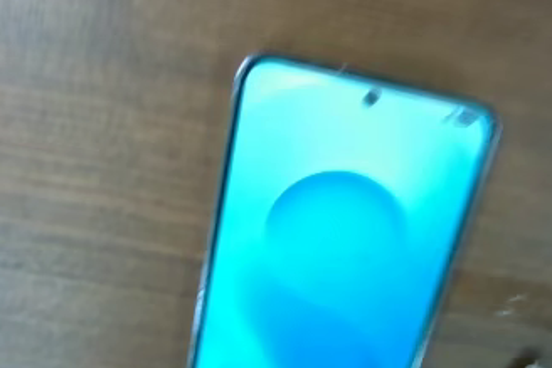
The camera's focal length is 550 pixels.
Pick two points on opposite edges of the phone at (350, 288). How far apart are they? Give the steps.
True span ~ 7.2 cm
Opposite edges: (205, 263), (436, 303)
Apparent span = sqrt((436 - 205)**2 + (303 - 263)**2) = 234 px
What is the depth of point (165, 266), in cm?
17.2
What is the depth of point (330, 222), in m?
0.16
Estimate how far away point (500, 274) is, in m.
0.18
